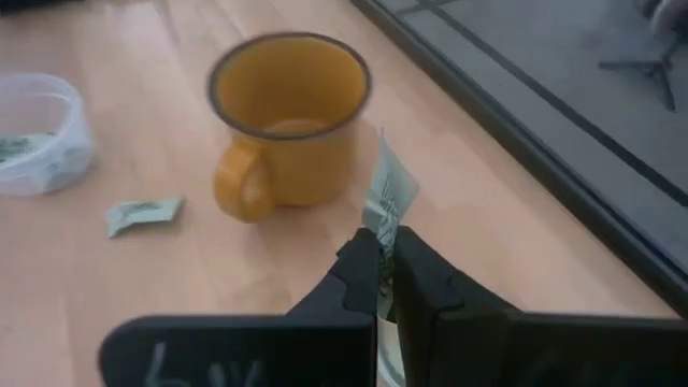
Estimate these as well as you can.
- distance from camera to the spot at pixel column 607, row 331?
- ~3.5 cm.
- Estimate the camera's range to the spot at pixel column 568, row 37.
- ~199.1 cm.
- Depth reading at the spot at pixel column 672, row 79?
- ~177.3 cm.
